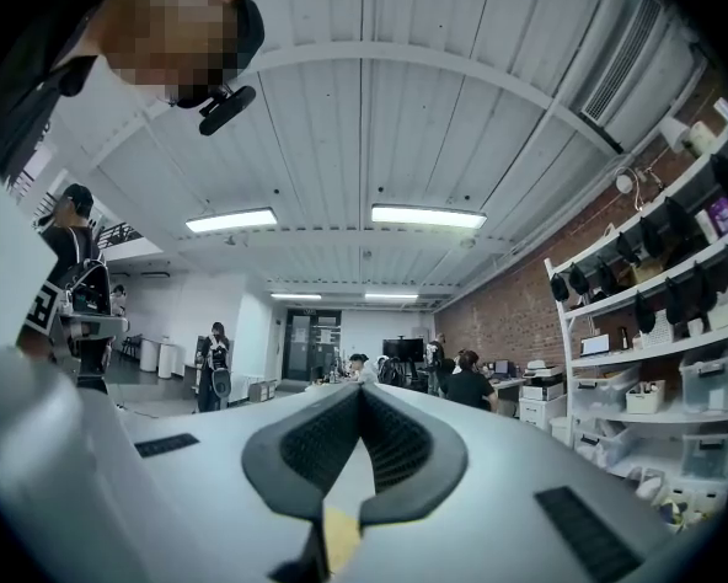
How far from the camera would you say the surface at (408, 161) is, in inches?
60.5 in
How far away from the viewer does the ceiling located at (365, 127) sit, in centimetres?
123.6 cm
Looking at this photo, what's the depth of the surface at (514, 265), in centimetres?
250.9 cm
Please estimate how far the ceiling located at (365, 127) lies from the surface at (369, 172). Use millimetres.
475 mm
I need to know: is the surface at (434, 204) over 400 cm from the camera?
no
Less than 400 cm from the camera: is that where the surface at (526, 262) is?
yes
